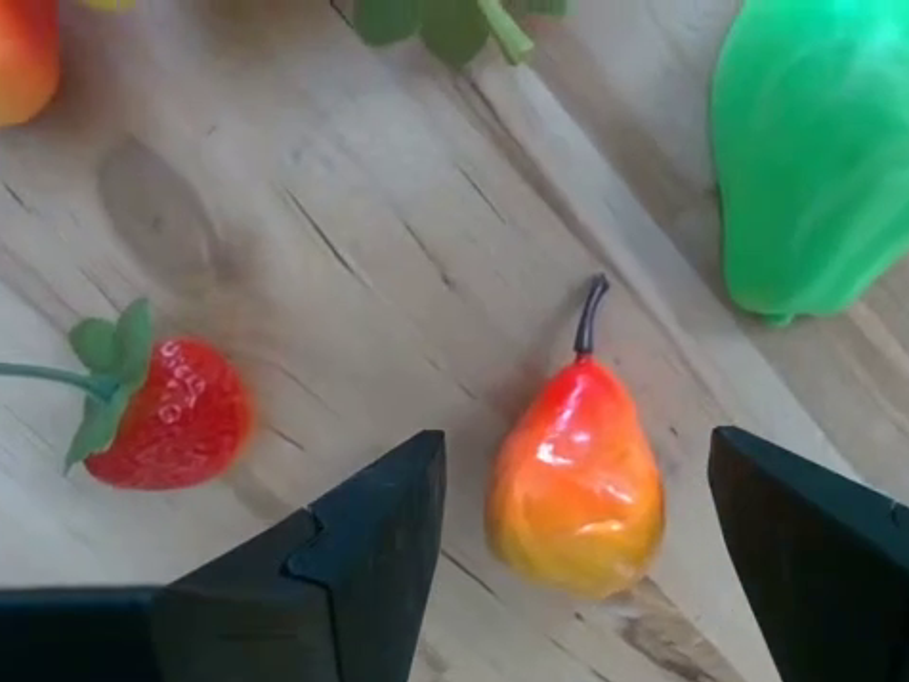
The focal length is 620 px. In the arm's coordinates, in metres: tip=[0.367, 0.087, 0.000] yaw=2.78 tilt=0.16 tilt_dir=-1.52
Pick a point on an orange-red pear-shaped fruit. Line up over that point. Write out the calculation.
Orange-red pear-shaped fruit: at (575, 499)
Going straight down, the gripper lands at: (589, 447)
Gap right in the picture: about -0.002 m
Gap up in the picture: about -0.002 m
Picture right, in the arm's axes = (cos(yaw), sin(yaw)) = (cos(2.78), sin(2.78)) = (-0.935, 0.354)
Picture up, in the arm's axes = (-sin(yaw), cos(yaw)) = (-0.354, -0.935)
Move = gap right * picture right + gap up * picture up = -0.002 * (-0.935, 0.354) + (-0.002) * (-0.354, -0.935) = (0.003, 0.001) m
Goal = tip + move = (0.367, 0.087) + (0.003, 0.001) = (0.370, 0.088) m
Distance to move = sqrt(0.003^2 + 0.001^2) = 0.003 m
Lined up before the move (within 0.02 m)? 0.003 < 0.02, so yes
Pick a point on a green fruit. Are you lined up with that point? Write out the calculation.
Green fruit: at (885, 94)
Going straight down, the gripper lands at: (589, 447)
Gap right in the picture: about 0.038 m
Gap up in the picture: about 0.057 m
Picture right, in the arm's axes = (cos(yaw), sin(yaw)) = (cos(2.78), sin(2.78)) = (-0.935, 0.354)
Picture up, in the arm's axes = (-sin(yaw), cos(yaw)) = (-0.354, -0.935)
Move = gap right * picture right + gap up * picture up = 0.038 * (-0.935, 0.354) + 0.057 * (-0.354, -0.935) = (-0.056, -0.040) m
Goal = tip + move = (0.367, 0.087) + (-0.056, -0.040) = (0.311, 0.047) m
Distance to move = sqrt((-0.056)^2 + (-0.040)^2) = 0.069 m
Lined up (within 0.02 m)? 0.069 >= 0.02, so no
